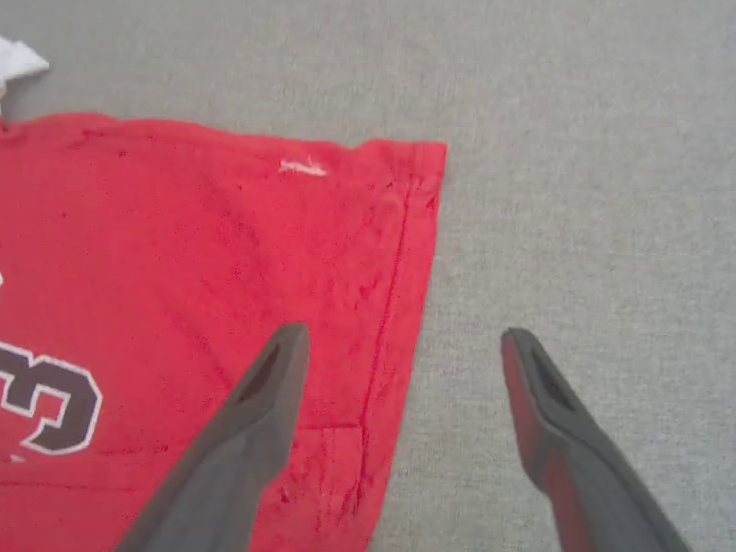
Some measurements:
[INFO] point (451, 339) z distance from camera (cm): 22.6
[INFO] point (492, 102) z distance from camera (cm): 28.0
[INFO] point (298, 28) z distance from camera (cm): 32.8
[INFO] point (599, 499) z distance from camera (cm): 6.9
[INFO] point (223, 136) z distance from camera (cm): 28.3
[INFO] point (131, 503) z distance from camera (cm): 20.7
